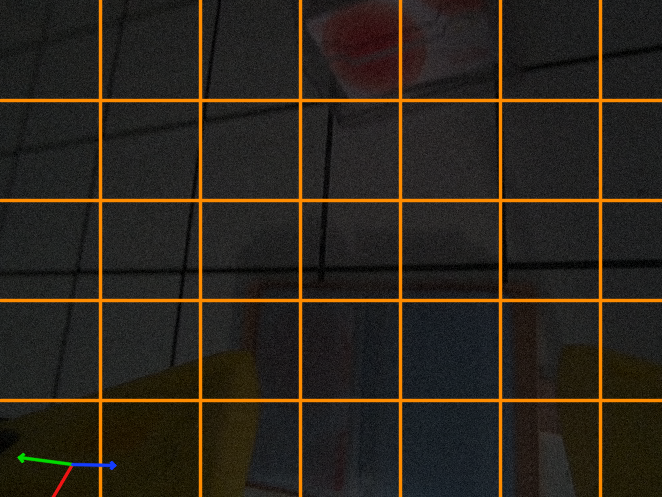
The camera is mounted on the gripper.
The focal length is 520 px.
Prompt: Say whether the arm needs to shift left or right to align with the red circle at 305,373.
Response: Going by the photo, left.

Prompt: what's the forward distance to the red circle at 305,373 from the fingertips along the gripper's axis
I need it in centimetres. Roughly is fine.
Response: 13 cm in the pointing direction.

